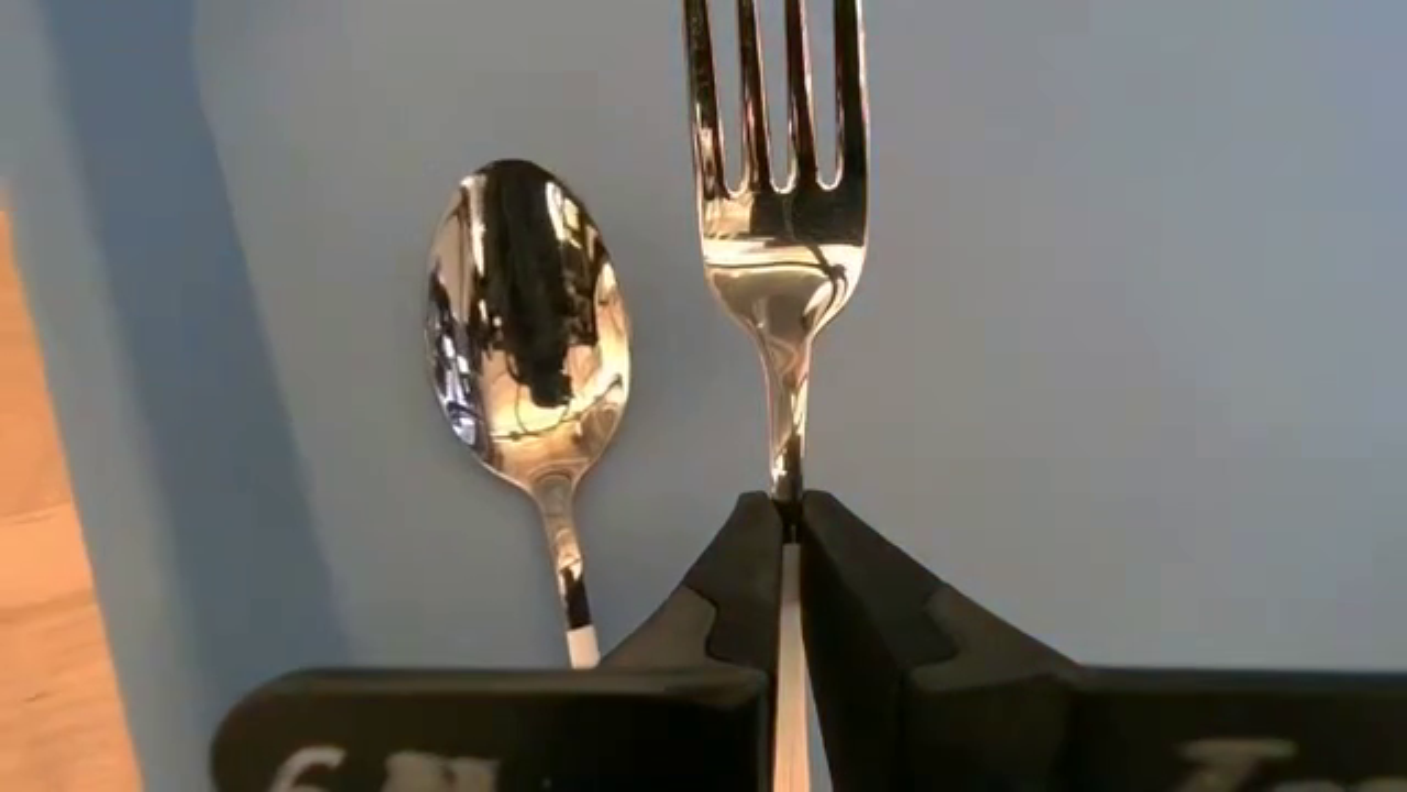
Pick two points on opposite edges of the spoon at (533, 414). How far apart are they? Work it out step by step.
True size ≈ 3.0 cm
Endpoints: (445, 414), (621, 414)
Apparent size = 621 - 445 = 176 px
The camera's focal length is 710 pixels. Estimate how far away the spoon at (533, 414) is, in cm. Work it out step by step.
Depth = focal length × true size / apparent size = 710 × 3.0 / 176 = 12.1 cm
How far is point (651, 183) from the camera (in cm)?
14.6
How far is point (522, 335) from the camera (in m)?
0.119
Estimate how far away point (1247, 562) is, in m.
0.173
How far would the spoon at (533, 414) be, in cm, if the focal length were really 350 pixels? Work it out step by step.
Depth = focal length × true size / apparent size = 350 × 3.0 / 176 = 6.0 cm
